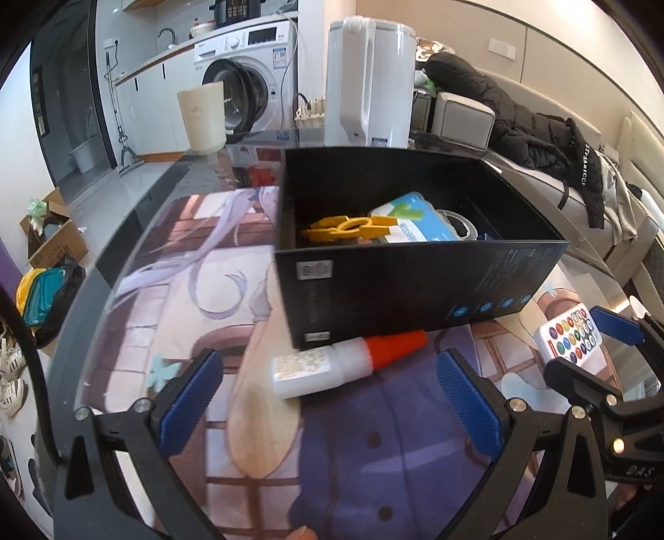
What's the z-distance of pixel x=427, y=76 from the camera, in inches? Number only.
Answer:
32.0
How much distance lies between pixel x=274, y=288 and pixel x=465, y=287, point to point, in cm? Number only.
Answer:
12.2
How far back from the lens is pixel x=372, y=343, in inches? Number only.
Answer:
4.9
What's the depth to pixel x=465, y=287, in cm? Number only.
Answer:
12.1
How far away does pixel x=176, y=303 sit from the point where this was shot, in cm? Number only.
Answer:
16.1
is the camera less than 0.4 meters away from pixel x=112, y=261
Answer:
Yes.
